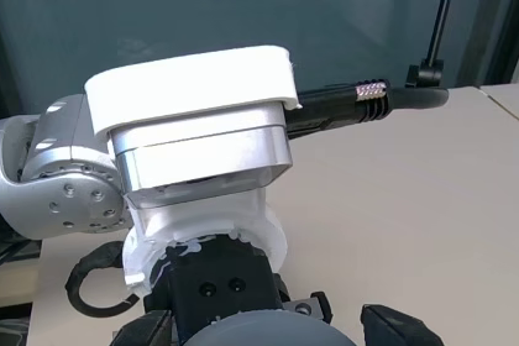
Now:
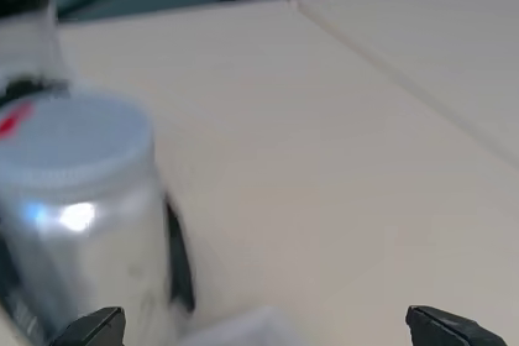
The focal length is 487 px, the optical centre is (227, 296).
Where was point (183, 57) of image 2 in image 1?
[359, 140]
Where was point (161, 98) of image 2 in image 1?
[331, 184]
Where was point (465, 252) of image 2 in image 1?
out of view
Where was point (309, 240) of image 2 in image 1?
out of view
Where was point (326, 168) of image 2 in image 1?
[517, 289]
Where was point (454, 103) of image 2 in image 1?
out of view
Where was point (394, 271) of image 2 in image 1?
out of view
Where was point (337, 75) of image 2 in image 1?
out of view
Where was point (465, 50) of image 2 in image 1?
out of view
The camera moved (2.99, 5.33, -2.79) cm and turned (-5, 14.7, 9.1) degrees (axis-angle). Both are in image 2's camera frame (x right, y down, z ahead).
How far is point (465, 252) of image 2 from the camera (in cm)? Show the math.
Same point in image 1: out of view, so can't triangulate
Depth by eye ≈ 40.3 cm
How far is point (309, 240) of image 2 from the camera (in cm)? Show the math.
Same point in image 1: out of view, so can't triangulate
Depth by eye ≈ 40.6 cm
